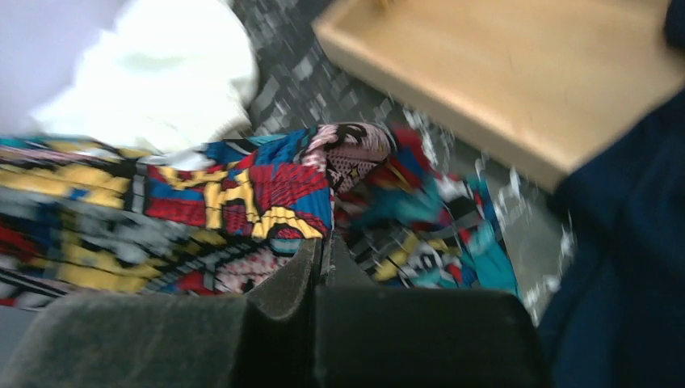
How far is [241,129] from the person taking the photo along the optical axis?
50.3 cm

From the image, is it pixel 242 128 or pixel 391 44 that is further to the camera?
pixel 242 128

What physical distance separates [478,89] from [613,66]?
132mm

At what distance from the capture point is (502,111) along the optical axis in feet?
1.259

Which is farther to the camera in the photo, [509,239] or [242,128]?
[242,128]

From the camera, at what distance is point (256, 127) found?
0.502m

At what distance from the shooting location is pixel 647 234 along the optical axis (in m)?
0.252

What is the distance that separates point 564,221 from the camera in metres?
0.330

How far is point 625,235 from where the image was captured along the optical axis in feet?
0.874

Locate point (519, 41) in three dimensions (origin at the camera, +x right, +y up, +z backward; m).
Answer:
(0.206, 0.182, -0.406)

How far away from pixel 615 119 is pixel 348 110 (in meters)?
0.290

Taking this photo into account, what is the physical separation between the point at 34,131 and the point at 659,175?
834 mm

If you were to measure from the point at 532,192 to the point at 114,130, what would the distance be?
0.583 meters

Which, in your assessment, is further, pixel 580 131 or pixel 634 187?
pixel 580 131

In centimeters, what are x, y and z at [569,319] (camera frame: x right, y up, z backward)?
(18.5, -9.9, -28.3)

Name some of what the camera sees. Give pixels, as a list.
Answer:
- shorts [243,194]

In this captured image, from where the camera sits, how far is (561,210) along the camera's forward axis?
32.9 cm

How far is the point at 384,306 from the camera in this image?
33 mm
